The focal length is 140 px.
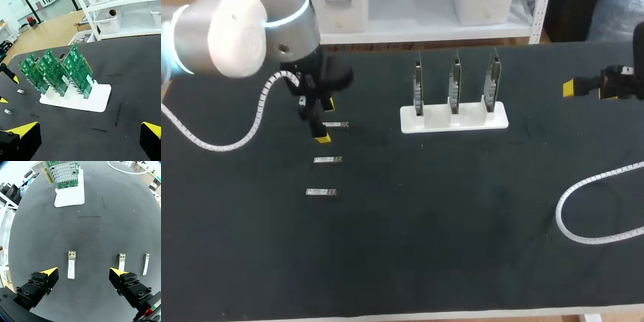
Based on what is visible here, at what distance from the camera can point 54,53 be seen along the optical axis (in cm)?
63.3

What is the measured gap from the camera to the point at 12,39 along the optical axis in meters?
3.729

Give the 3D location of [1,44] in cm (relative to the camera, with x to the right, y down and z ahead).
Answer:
(-216.5, -95.2, 322.4)

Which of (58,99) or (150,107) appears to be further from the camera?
(58,99)

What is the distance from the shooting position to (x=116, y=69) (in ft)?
1.263

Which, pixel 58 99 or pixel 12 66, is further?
pixel 12 66

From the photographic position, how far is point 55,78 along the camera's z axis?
1.103ft

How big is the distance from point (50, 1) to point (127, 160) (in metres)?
3.966

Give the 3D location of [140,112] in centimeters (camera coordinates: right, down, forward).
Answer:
(12.7, 6.9, 26.9)

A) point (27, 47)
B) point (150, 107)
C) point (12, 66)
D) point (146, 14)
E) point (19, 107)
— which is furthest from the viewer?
point (27, 47)

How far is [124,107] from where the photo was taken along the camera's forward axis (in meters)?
0.296

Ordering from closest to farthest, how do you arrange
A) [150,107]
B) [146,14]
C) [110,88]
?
[150,107] < [110,88] < [146,14]

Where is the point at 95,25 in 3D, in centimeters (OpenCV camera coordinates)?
(18.2, -68.3, 162.6)

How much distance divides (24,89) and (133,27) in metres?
1.409

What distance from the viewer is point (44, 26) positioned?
3.563 metres

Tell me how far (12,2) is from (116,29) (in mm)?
3775

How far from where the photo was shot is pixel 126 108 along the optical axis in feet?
0.955

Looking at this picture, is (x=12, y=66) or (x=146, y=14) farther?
(x=146, y=14)

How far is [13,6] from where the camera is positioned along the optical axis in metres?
3.598

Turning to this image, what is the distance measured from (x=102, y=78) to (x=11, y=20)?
4.585 metres

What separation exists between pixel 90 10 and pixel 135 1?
0.518 m

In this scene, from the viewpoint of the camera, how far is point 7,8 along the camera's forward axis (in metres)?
3.582

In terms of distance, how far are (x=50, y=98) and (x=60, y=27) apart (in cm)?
284.6
